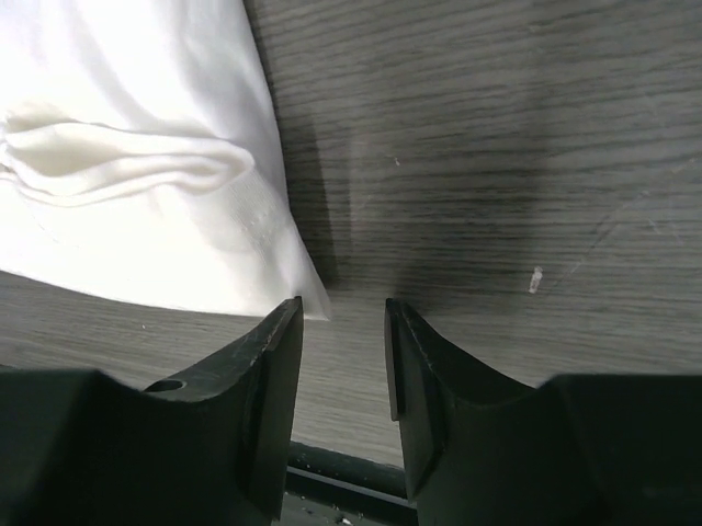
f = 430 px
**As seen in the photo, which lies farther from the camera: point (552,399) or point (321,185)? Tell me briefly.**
Of point (552,399) and point (321,185), the more remote from the camera is point (321,185).

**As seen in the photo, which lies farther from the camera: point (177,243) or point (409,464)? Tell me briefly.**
Of point (177,243) and point (409,464), the more remote from the camera is point (177,243).

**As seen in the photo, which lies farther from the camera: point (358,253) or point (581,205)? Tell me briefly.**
Of point (358,253) and point (581,205), the more remote from the camera is point (358,253).

